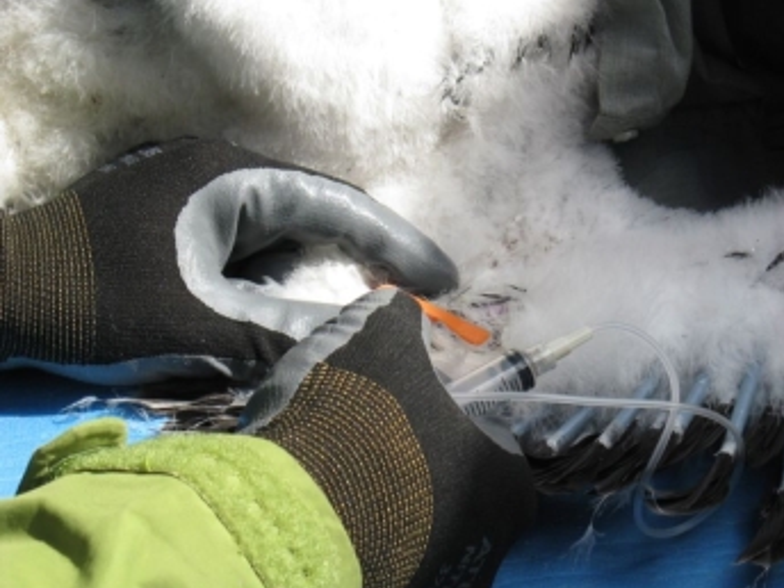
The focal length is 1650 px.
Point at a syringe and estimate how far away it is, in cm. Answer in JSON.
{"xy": [516, 370], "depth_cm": 59.2}
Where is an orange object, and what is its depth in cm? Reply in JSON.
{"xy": [452, 322], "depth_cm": 62.2}
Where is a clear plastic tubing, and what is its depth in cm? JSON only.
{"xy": [605, 402], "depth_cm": 58.6}
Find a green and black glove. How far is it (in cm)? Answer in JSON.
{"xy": [397, 468], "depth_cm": 52.4}
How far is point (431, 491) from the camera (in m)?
0.529
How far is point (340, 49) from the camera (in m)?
0.620
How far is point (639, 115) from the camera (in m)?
0.675
